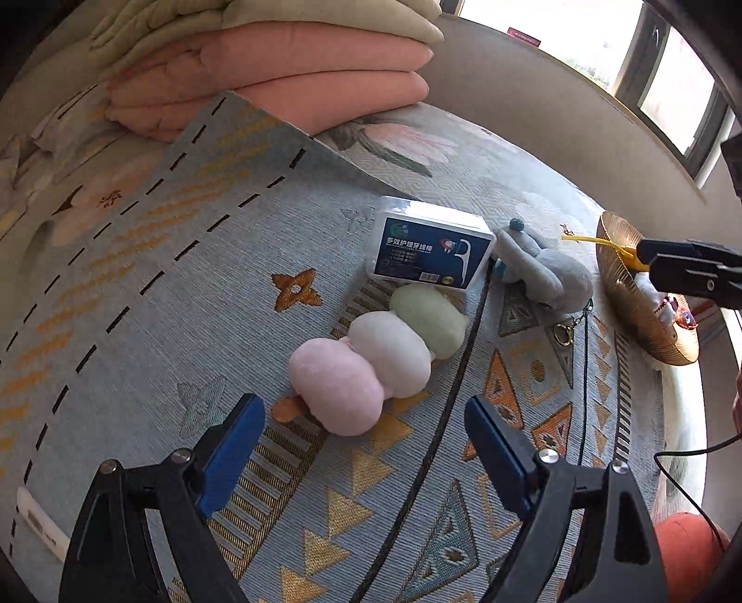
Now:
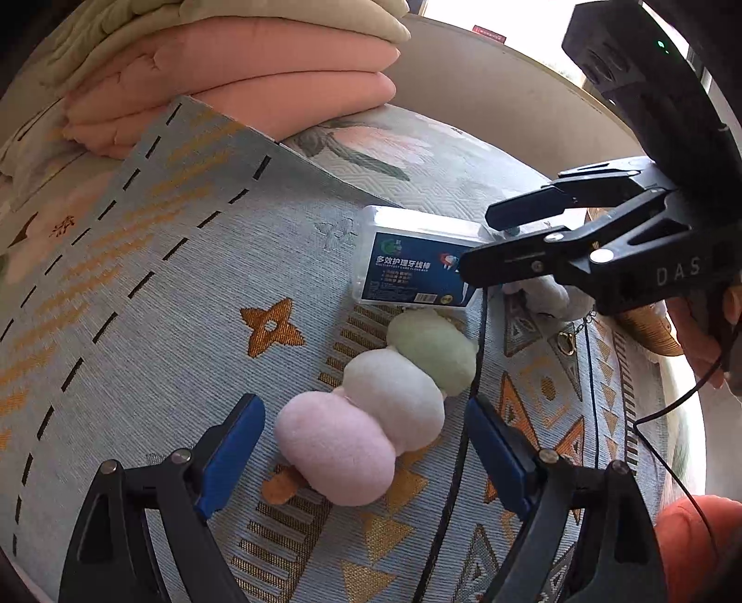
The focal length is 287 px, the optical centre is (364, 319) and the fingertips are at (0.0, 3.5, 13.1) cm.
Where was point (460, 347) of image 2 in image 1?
[452, 318]
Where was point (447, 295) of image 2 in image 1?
[448, 276]
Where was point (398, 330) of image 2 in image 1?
[399, 300]
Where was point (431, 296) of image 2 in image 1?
[434, 275]
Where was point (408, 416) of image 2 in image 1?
[399, 368]
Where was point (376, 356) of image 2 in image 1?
[378, 316]
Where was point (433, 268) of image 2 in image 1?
[435, 251]
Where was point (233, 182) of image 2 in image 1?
[272, 170]
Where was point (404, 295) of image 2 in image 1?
[410, 273]
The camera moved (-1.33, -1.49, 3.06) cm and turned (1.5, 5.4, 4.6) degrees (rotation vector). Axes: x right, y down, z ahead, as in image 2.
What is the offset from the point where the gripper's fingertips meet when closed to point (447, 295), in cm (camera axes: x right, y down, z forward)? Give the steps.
Same point in image 1: (448, 276)
Lens distortion: small
Corrected for the turn = (448, 276) rotated by (-1.5, -5.4, -4.6) degrees = (416, 279)
Disparity in x = 416 - 447 = -31 px
Pixels from centre = 416 - 364 = 52 px
Depth = (focal length * move right - pixels from centre * move ahead) / disparity = (287 * (-1.33) - 52 * 3.06) / (-31) = (-381.71 - 159.12) / (-31) = -540.83 / (-31) = 17.4 cm
Right of the camera = (x - centre x) * depth / focal length = (447 - 364) * 17.4 / 287 = 5.0 cm
Down from the camera = (y - centre y) * depth / focal length = (295 - 319) * 17.4 / 287 = -1.5 cm
Offset = (right, down, depth) - fingertips = (5.0, -1.5, 17.4) - (0.0, 3.5, 13.1) = (5.0, -5.0, 4.3) cm
Between the fingers? no
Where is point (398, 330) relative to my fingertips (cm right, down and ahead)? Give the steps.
Same point in image 1: (399, 300)
Lens distortion: small
Corrected for the turn = (399, 300) rotated by (-1.5, -5.4, -4.6) degrees = (370, 306)
Disparity in x = 370 - 398 = -28 px
Pixels from centre = 370 - 364 = 6 px
Depth = (focal length * move right - pixels from centre * move ahead) / disparity = (287 * (-1.33) - 6 * 3.06) / (-28) = (-381.71 - 18.36) / (-28) = -400.07 / (-28) = 14.3 cm
Right of the camera = (x - centre x) * depth / focal length = (398 - 364) * 14.3 / 287 = 1.7 cm
Down from the camera = (y - centre y) * depth / focal length = (330 - 319) * 14.3 / 287 = 0.5 cm
Offset = (right, down, depth) - fingertips = (1.7, 0.5, 14.3) - (0.0, 3.5, 13.1) = (1.7, -3.0, 1.2) cm
Between the fingers? no
